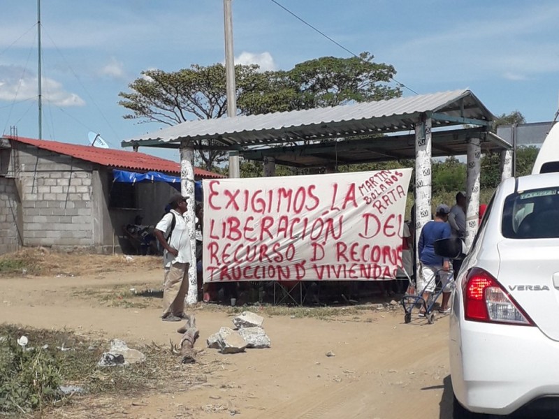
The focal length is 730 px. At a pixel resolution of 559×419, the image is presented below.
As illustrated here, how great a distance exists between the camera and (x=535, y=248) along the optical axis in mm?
3742

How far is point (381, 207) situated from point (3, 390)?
271 inches

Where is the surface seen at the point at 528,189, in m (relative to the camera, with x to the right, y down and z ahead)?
(1.55, -0.12, 4.52)

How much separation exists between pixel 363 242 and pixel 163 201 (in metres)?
15.1

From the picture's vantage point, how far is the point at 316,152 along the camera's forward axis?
1384cm

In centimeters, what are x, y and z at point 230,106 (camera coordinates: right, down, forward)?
(-118, -247, 1744)

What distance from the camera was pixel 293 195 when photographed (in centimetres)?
1166

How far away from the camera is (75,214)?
2134 cm

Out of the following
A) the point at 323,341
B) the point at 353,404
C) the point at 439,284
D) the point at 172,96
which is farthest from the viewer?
the point at 172,96

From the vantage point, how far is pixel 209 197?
12117 mm

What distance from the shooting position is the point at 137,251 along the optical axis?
22.6 metres

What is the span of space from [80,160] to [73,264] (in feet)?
10.6

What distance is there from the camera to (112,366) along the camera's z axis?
694cm

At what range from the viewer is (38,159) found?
21.7 metres

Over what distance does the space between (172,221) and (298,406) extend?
191 inches

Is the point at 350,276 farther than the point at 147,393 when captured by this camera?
Yes

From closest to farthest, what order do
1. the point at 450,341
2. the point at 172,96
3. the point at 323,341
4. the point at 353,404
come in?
the point at 450,341, the point at 353,404, the point at 323,341, the point at 172,96

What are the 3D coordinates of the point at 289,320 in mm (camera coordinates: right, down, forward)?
(147, 1610, 10586)

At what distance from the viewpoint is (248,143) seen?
13930 mm

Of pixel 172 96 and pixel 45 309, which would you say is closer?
pixel 45 309

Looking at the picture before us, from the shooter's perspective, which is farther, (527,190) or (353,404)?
(353,404)

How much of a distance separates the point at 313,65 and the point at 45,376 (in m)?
29.3

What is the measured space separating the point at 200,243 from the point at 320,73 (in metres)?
22.3
